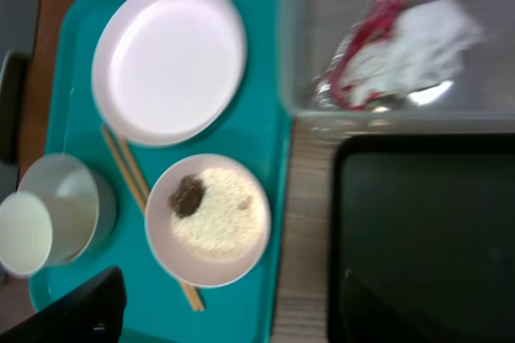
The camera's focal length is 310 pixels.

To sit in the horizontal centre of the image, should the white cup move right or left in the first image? right
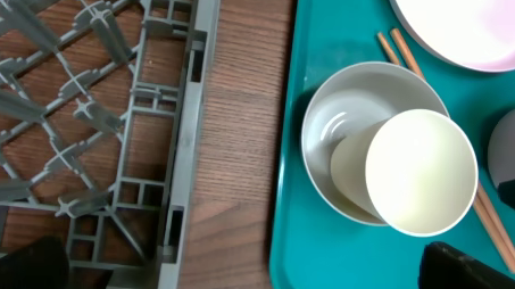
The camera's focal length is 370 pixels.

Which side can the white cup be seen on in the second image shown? right
